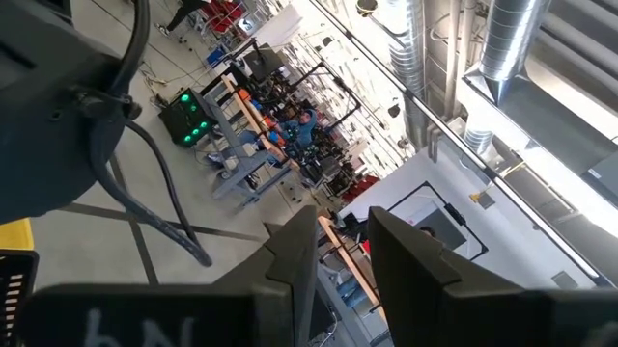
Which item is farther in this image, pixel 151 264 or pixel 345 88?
pixel 345 88

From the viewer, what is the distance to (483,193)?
13.440ft

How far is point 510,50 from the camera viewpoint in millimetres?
2236

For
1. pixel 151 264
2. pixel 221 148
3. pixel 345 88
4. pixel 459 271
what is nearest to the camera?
pixel 459 271

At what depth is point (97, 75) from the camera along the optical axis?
0.136 meters

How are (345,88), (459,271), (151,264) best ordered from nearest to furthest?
1. (459,271)
2. (151,264)
3. (345,88)

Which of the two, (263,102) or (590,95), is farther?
(263,102)

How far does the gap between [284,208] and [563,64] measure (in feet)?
12.029

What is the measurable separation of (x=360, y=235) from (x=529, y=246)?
222.9 centimetres

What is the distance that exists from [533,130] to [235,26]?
4.019 metres

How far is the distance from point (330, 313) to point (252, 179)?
1.756 meters

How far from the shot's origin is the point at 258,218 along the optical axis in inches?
150.59

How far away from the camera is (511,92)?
2.655 meters

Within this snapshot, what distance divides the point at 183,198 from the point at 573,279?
4422mm

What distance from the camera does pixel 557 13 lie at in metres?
2.282

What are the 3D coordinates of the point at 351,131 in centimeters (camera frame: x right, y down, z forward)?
(67.9, -60.7, 475.3)

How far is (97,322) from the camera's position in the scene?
35 mm

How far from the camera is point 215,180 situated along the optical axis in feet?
11.618

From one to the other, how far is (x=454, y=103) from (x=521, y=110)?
144.0cm

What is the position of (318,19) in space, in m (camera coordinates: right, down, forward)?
(0.181, -2.280, 4.684)

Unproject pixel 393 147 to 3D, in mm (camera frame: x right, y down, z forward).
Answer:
(1311, -357, 4710)

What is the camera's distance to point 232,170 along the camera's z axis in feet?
11.345

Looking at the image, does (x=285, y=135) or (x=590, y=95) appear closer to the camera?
(x=590, y=95)
